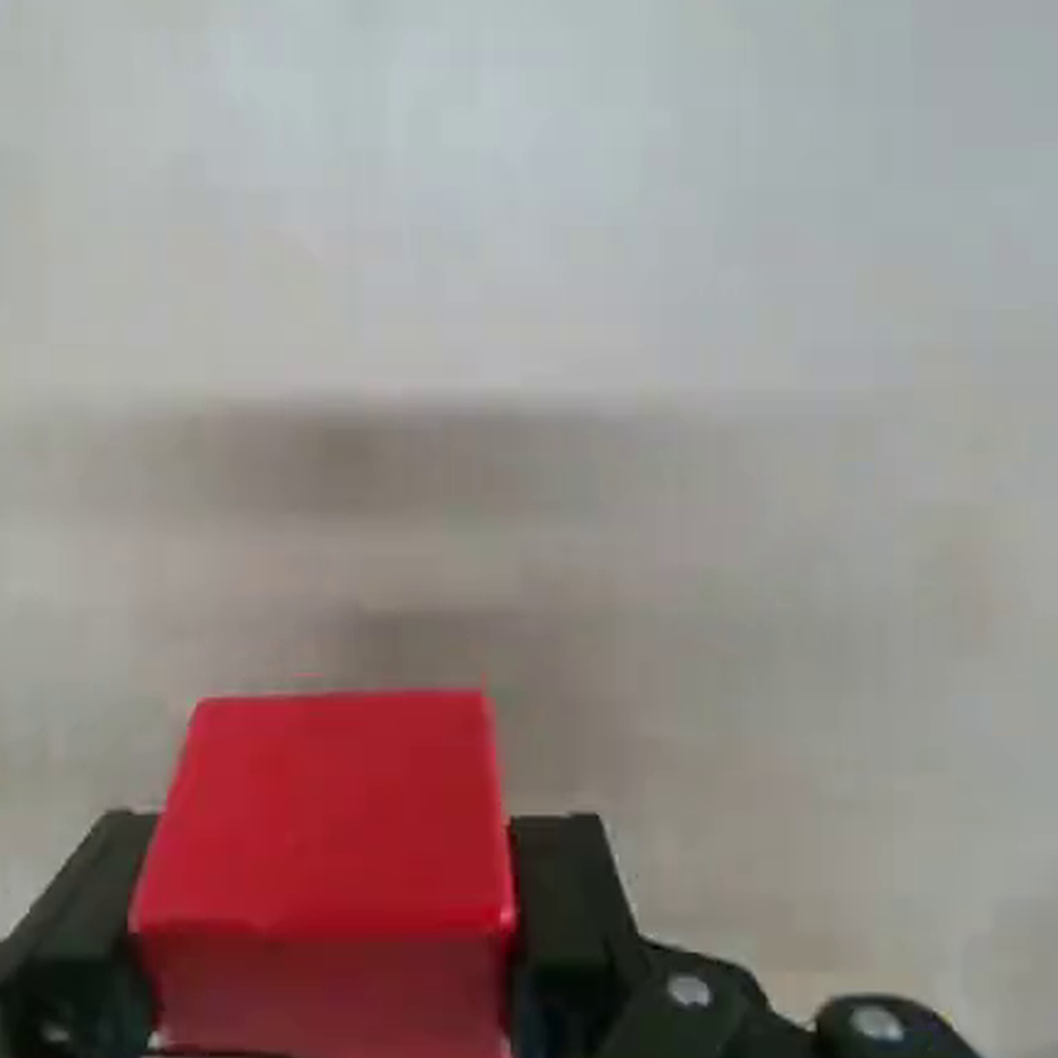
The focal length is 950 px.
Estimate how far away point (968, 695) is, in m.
0.27
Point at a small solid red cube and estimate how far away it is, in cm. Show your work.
Location: (322, 914)
Edge pixels: (133, 910), (514, 910)
Apparent span = 514 − 133 = 381 px
Actual span ≈ 4.5 cm
Depth = focal length × actual span / apparent span = 950 × 4.5 / 381 = 11.2 cm
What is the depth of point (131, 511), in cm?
25.5
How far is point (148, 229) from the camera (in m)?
0.23
